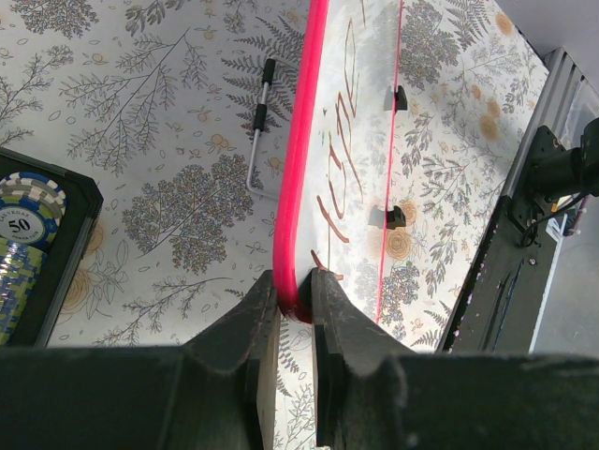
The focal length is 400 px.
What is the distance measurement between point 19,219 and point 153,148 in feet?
0.42

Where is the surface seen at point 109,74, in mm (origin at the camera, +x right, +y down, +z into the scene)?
(-161, -127, 342)

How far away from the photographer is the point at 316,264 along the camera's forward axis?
5.96 inches

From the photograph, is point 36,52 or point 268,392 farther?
point 36,52

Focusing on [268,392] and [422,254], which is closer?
[268,392]

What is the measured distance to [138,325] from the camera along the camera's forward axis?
313mm

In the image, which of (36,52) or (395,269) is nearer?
(36,52)

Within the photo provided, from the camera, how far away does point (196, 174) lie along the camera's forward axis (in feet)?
1.18

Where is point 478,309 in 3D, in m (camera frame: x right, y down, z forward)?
(0.220, 0.104, 0.487)

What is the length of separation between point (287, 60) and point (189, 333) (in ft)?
0.97

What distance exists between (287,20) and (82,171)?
273mm

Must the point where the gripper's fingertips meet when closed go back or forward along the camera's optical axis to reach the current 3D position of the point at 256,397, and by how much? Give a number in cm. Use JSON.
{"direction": "back", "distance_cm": 8.0}

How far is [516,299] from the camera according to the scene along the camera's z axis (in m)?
0.52

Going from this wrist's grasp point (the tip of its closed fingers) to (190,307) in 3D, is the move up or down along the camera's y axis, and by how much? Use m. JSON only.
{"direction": "down", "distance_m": 0.048}

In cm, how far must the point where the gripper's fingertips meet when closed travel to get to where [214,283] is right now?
21.3

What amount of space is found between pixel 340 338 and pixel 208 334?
0.092 ft

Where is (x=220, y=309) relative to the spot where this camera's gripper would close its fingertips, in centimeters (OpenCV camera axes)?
(-6.8, 5.2, 19.5)

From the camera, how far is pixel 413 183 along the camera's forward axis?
48.3 cm

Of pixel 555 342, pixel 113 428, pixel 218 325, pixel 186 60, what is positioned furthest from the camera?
pixel 555 342

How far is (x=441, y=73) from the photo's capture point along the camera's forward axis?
552mm

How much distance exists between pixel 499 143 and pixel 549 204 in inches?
4.65

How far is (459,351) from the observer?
0.46 m

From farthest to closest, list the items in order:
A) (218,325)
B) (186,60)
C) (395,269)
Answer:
(395,269)
(186,60)
(218,325)

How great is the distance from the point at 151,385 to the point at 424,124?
53.0 cm

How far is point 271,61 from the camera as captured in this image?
0.42 meters

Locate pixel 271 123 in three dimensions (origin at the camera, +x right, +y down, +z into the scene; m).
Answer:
(-0.028, -0.102, 0.406)

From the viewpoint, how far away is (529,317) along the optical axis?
52.6 centimetres
